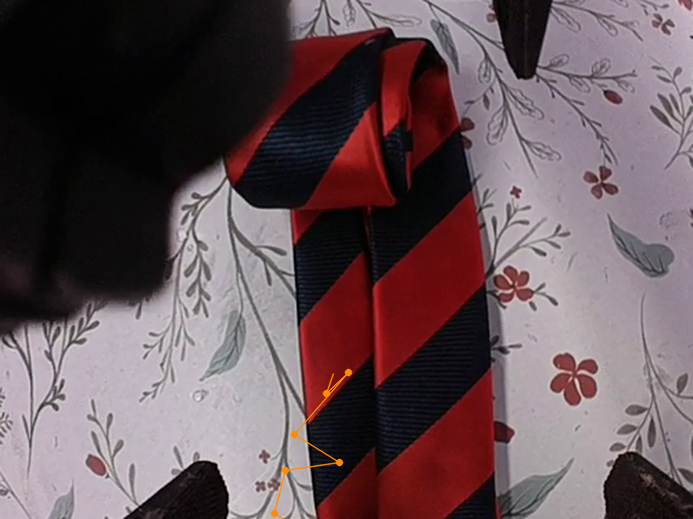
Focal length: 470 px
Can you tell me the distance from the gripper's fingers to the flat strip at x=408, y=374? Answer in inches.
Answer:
1.7
